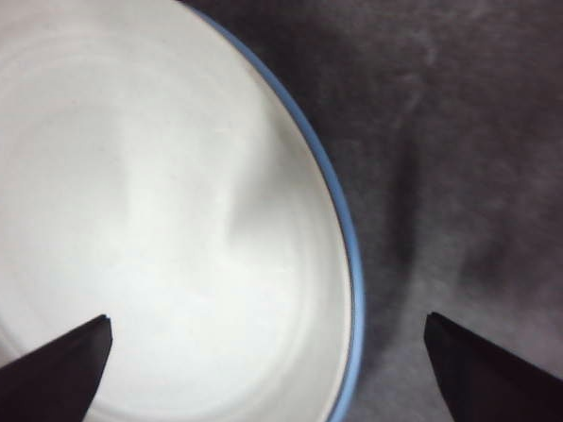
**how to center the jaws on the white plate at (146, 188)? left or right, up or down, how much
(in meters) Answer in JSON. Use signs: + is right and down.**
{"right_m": -0.051, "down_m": -0.022}

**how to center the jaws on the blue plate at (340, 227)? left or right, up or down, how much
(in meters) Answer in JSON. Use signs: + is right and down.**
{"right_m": 0.023, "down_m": -0.020}

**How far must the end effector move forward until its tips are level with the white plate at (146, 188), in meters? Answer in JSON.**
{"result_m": 0.067}

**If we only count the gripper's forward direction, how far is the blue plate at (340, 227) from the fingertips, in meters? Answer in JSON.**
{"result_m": 0.027}

